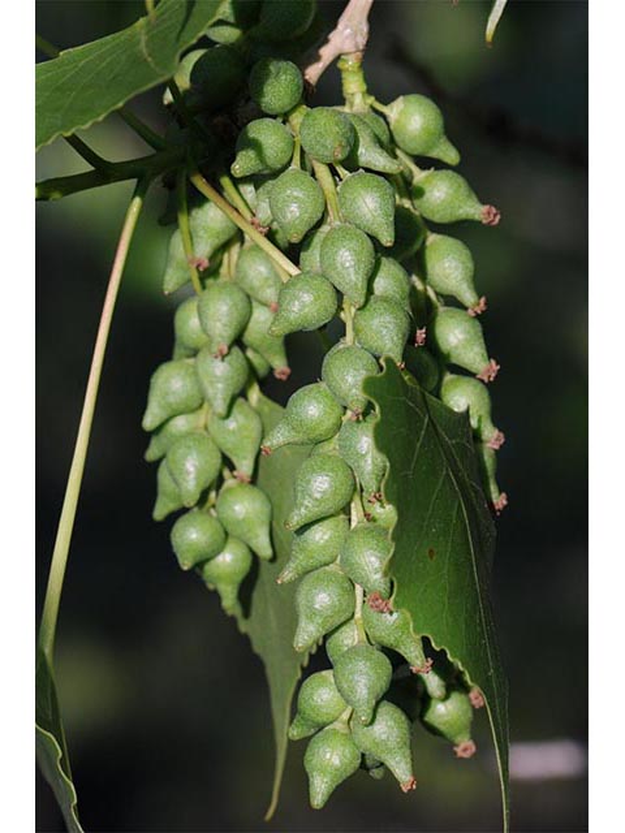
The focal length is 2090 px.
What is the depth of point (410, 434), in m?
0.240
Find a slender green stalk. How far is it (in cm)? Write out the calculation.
Position in the image: (86, 434)
Opposite edges: (43, 652), (145, 180)
Apparent size = sqrt((145 - 43)^2 + (652 - 180)^2) = 483 px
Real size: about 6.1 cm
Distance = focal length * real size / apparent size = 2090 * 6.1 / 483 = 26.4 cm
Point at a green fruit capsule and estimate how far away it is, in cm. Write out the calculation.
Position in the image: (388, 742)
Opposite edges: (375, 710), (412, 789)
Apparent size = sqrt((412 - 375)^2 + (789 - 710)^2) = 87 px
Real size: about 1.0 cm
Distance = focal length * real size / apparent size = 2090 * 1.0 / 87 = 24.0 cm
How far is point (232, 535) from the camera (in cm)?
28.7
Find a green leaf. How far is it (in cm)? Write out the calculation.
Position in the image: (275, 599)
Opposite edges: (275, 404), (275, 810)
Apparent size = 810 - 404 = 406 px
Real size: about 5.7 cm
Distance = focal length * real size / apparent size = 2090 * 5.7 / 406 = 29.3 cm
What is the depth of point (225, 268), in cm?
28.3
